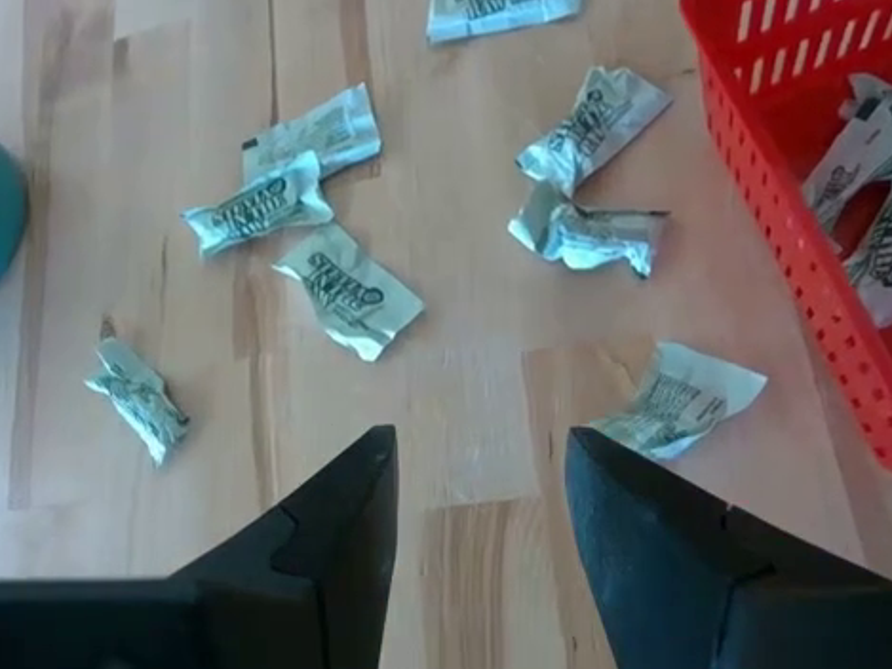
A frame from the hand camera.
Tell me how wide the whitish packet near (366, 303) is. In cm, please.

Approximately 2.9 centimetres

